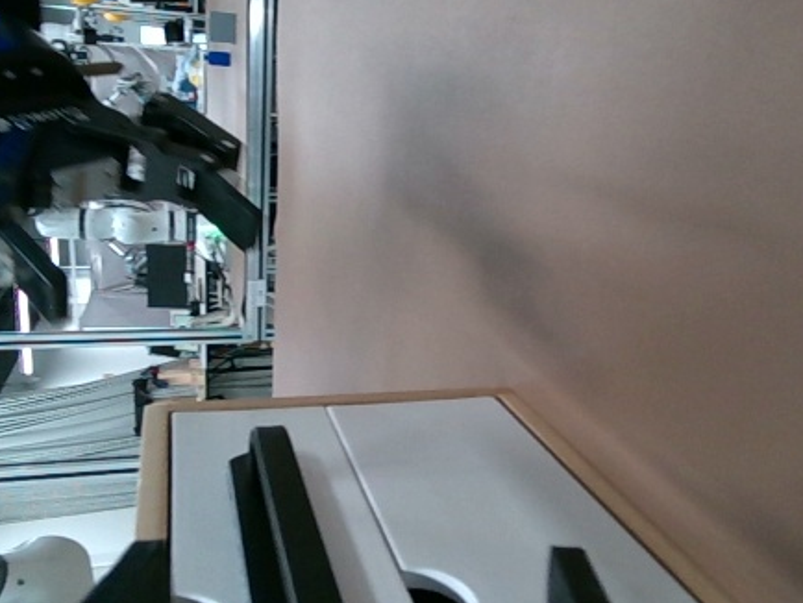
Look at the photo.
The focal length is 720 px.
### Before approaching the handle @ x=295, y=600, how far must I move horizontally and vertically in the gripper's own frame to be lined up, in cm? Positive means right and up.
(-2.2, -2.9)

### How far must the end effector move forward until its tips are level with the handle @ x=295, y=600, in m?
0.038

